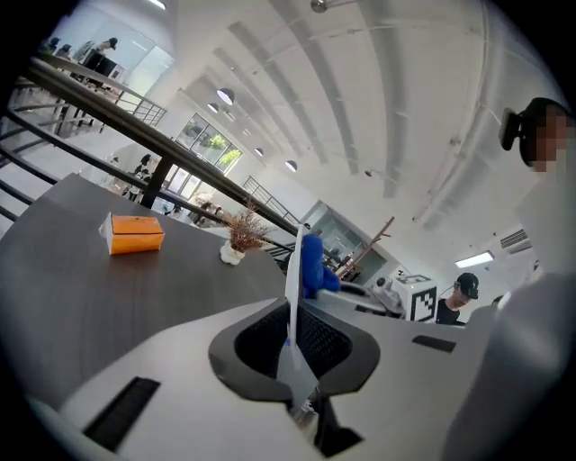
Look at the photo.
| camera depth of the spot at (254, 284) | 61.0 centimeters |
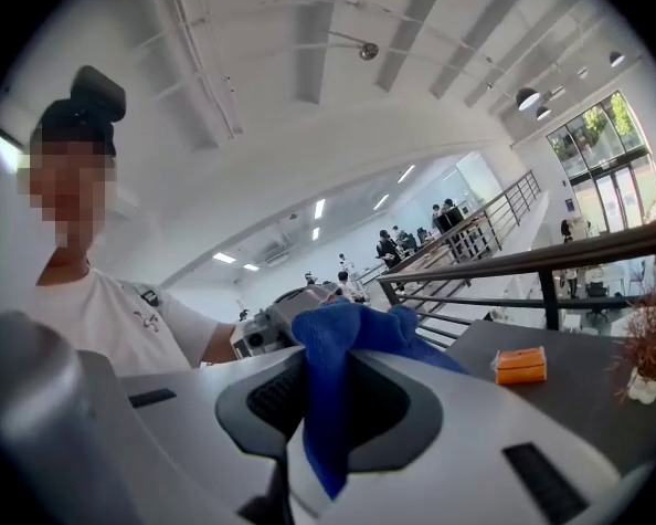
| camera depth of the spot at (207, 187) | 168.8 centimeters |
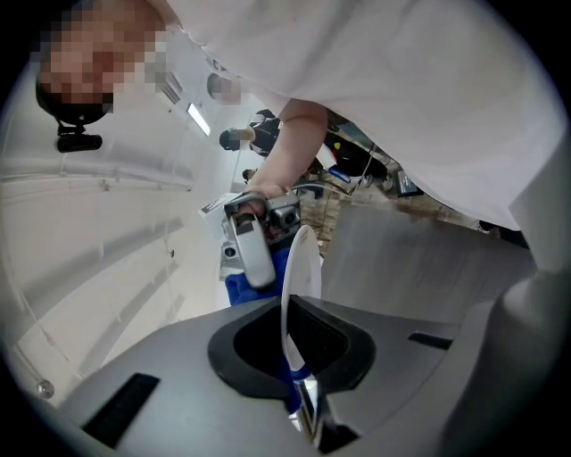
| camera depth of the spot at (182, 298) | 401.1 centimeters |
